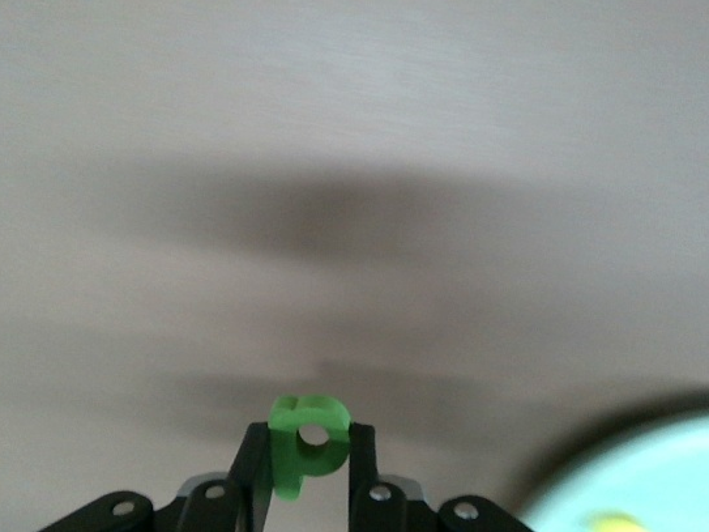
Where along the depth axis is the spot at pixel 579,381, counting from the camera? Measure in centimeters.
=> 19.7 cm
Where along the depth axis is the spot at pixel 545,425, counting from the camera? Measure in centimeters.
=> 20.2 cm
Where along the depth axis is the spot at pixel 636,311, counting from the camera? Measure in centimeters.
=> 19.0 cm
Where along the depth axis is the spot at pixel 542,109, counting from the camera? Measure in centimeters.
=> 17.5 cm
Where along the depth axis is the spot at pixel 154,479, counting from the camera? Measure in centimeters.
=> 21.4 cm
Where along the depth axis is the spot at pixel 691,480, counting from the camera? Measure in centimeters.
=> 19.9 cm
